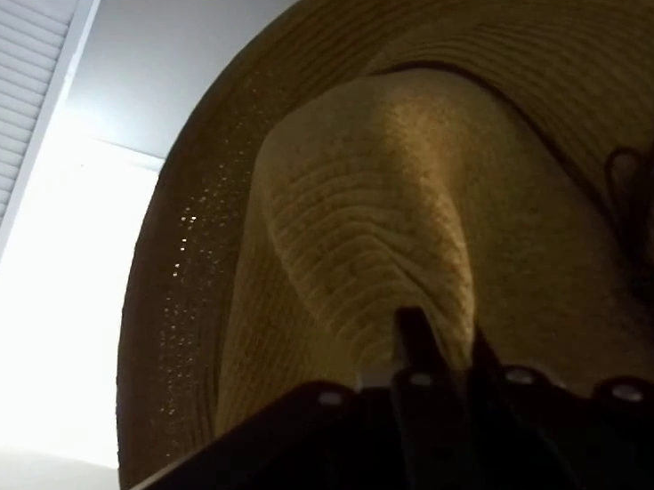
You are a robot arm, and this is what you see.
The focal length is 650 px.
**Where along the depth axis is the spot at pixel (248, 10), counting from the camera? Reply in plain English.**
The spot at pixel (248, 10) lies at roughly 232.8cm from the camera.

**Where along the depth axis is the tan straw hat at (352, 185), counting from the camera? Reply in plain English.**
The tan straw hat at (352, 185) lies at roughly 16.2cm from the camera.

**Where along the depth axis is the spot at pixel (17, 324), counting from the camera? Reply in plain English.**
The spot at pixel (17, 324) lies at roughly 188.8cm from the camera.

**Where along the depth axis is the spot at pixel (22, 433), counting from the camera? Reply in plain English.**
The spot at pixel (22, 433) lies at roughly 184.8cm from the camera.

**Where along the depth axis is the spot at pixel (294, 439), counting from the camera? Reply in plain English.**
The spot at pixel (294, 439) lies at roughly 10.6cm from the camera.

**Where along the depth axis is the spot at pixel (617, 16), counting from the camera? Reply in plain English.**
The spot at pixel (617, 16) lies at roughly 19.1cm from the camera.

